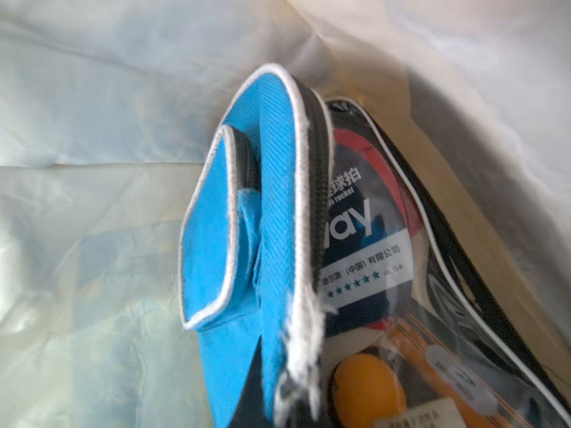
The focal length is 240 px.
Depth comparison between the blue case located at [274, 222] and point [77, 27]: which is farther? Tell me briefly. That would be point [77, 27].
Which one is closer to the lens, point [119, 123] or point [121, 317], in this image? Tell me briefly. Point [119, 123] is the nearer one.
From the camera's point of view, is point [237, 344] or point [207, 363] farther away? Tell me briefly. Point [207, 363] sits farther back.
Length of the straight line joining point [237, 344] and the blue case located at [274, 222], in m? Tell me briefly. 0.082 metres
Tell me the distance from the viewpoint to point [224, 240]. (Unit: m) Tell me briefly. 0.118 metres, roughly.
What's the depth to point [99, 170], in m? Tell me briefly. Maybe 0.159 metres.
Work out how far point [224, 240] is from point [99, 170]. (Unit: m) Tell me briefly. My estimate is 0.111 metres.
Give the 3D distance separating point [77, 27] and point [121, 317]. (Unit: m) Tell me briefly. Somewhere around 0.195 metres.
